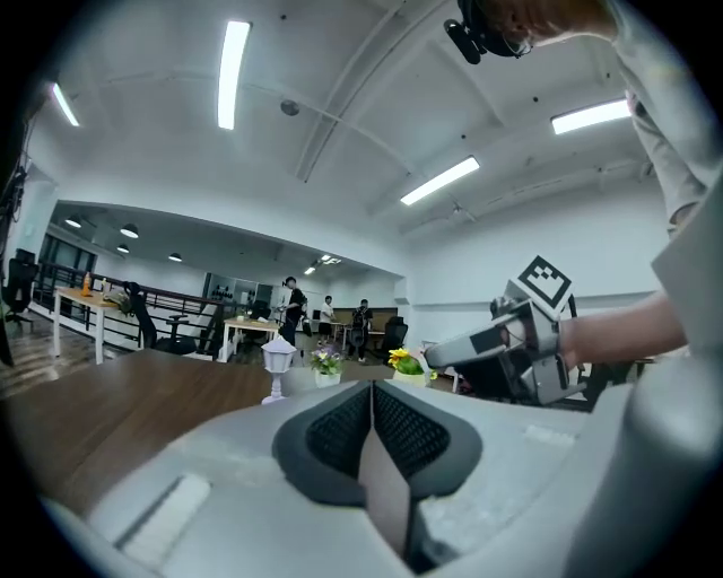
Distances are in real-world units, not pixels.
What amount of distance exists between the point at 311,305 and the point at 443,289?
400.7cm

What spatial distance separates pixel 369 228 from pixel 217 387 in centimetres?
339.5

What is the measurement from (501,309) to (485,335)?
0.061 meters

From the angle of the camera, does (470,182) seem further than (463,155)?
Yes

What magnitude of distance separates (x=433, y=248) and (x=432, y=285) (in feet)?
2.524

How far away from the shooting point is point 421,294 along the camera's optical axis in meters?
3.441

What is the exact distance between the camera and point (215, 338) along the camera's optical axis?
201.0 cm

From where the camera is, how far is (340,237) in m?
2.990

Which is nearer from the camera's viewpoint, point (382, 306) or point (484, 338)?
point (484, 338)

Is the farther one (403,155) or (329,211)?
(329,211)

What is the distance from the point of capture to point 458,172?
1.582 m

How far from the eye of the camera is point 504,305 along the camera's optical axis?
0.544ft

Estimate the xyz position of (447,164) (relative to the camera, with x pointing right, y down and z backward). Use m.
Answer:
(1.180, -1.852, -1.952)

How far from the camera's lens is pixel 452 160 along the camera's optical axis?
6.148 ft

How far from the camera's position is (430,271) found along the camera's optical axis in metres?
3.336

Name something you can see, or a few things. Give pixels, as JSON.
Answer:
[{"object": "white ceiling", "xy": [134, 136]}]

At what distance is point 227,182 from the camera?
197.2 centimetres

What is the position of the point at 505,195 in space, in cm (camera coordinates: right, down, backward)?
(212.0, -147.9, -193.3)
